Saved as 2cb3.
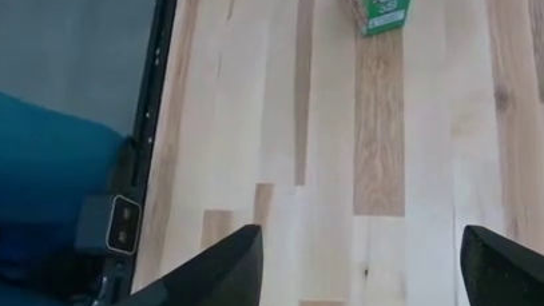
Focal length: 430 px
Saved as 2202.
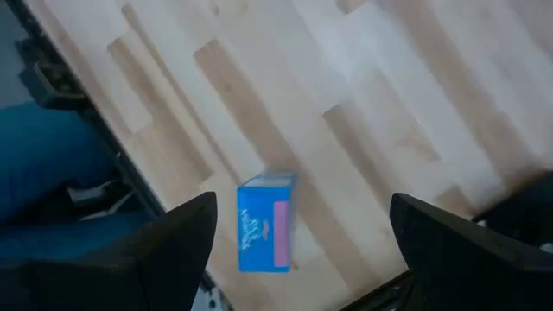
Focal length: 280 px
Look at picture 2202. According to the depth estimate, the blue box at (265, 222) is 22.1 cm from the camera.
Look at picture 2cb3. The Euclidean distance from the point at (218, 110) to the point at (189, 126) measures 3.2 cm.
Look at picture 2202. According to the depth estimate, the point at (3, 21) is 38.7 cm from the camera.
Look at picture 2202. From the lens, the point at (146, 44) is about 35.1 cm away.
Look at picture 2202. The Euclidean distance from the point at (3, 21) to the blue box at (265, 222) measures 47.4 cm.
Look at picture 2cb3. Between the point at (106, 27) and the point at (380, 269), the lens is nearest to the point at (380, 269).
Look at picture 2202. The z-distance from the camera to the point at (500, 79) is 31.3 cm.
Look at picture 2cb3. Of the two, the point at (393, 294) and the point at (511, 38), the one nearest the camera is the point at (393, 294).
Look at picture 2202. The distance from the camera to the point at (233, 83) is 34.3 cm.
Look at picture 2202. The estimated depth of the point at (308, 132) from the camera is 33.8 cm.
